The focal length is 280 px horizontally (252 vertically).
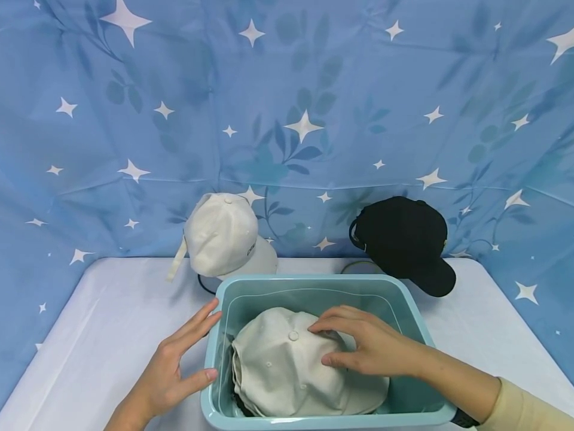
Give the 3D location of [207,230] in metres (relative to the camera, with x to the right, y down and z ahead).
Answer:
(-0.143, 0.030, 0.504)

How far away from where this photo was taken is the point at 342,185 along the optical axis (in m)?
0.578

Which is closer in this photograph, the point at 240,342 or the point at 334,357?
the point at 334,357

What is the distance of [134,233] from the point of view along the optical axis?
0.656 meters

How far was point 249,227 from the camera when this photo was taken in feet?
1.737

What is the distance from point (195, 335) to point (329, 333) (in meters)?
0.207

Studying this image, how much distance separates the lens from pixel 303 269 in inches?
28.31

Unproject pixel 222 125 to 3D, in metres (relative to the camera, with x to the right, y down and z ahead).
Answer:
(-0.111, -0.172, 0.478)

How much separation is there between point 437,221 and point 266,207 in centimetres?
34.0

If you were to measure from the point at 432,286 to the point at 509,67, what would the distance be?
1.390 feet

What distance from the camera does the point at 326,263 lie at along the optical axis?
74.9 centimetres

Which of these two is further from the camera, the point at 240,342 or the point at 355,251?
the point at 355,251

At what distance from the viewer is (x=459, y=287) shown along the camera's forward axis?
0.689 metres

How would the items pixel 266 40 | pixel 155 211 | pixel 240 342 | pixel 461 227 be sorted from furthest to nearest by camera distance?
pixel 461 227 → pixel 155 211 → pixel 240 342 → pixel 266 40

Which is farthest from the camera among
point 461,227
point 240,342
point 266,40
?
point 461,227

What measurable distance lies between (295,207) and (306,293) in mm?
202

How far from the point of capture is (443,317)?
2.097ft

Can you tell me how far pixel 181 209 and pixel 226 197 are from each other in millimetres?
164

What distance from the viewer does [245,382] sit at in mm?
418

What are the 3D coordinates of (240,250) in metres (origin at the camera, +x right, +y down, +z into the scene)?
(-0.088, 0.073, 0.530)

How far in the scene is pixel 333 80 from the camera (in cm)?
42.1

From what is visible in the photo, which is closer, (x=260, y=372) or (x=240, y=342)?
(x=260, y=372)

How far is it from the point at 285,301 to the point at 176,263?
0.750ft
